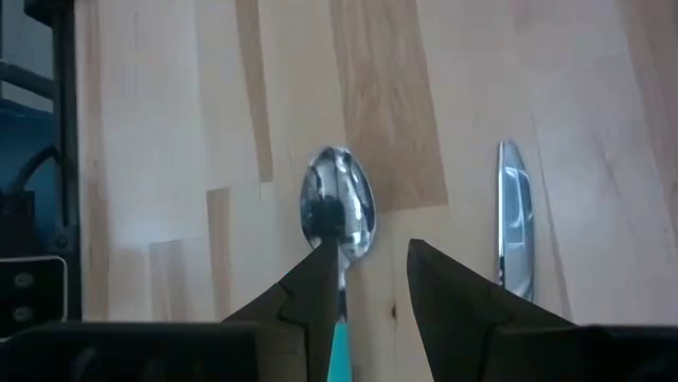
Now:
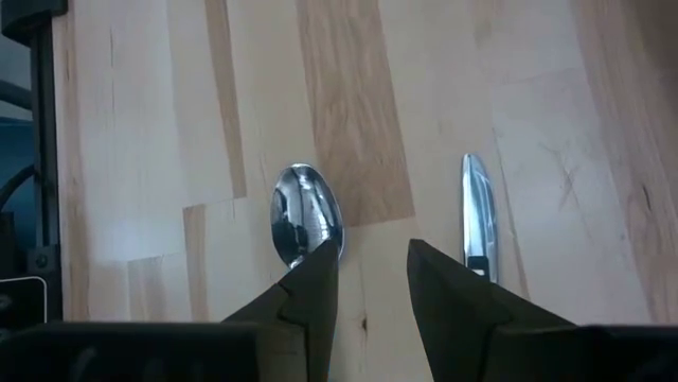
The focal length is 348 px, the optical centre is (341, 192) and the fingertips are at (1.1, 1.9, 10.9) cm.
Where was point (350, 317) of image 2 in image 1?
[380, 304]
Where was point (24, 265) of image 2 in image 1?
[44, 245]
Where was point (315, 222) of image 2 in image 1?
[350, 203]
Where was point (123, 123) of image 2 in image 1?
[146, 106]
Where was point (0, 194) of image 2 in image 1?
[22, 173]
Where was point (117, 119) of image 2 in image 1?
[138, 101]
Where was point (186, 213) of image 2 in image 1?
[210, 197]
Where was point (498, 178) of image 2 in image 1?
[535, 166]
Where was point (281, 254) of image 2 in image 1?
[310, 238]
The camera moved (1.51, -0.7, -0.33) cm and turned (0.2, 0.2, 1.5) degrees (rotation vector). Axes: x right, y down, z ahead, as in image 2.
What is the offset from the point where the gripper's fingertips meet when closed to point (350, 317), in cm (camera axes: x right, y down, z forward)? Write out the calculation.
Same point in image 1: (380, 304)
Lens distortion: small
With the camera's turn undone = (380, 304) rotated by (-0.2, -0.2, -1.5) degrees = (382, 304)
Parallax in x = 382 − 350 = 32 px
Pixels from centre = 382 − 341 = 41 px
Depth = (focal length × move right − pixels from centre × move ahead) / parallax = (348 × 1.51 − 41 × (-0.33)) / 32 = (525.48 − (-13.53)) / 32 = 539.01 / 32 = 16.8 cm
Right of the camera = (x − centre x) × depth / focal length = (350 − 341) × 16.8 / 348 = 0.4 cm
Down from the camera = (y − centre y) × depth / focal length = (317 − 192) × 16.8 / 348 = 6.0 cm
Offset = (right, down, depth) − fingertips = (0.4, 6.0, 16.8) − (1.1, 1.9, 10.9) = (-0.7, 4.1, 5.9) cm
Between the fingers? no
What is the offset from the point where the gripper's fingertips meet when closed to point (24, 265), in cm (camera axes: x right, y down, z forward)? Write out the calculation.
Same point in image 1: (44, 245)
Lens distortion: small
With the camera's turn undone = (44, 245) rotated by (-0.2, -0.2, -1.5) degrees = (43, 254)
Parallax in x = 43 − 24 = 19 px
Pixels from centre = 43 − 341 = -298 px
Depth = (focal length × move right − pixels from centre × move ahead) / parallax = (348 × 1.51 − (-298) × (-0.33)) / 19 = (525.48 − 98.34) / 19 = 427.14 / 19 = 22.5 cm
Right of the camera ≈ -20.8 cm
Down from the camera ≈ 4.8 cm
Offset = (right, down, depth) − fingertips = (-20.8, 4.8, 22.5) − (1.1, 1.9, 10.9) = (-21.9, 2.9, 11.6) cm
Between the fingers? no
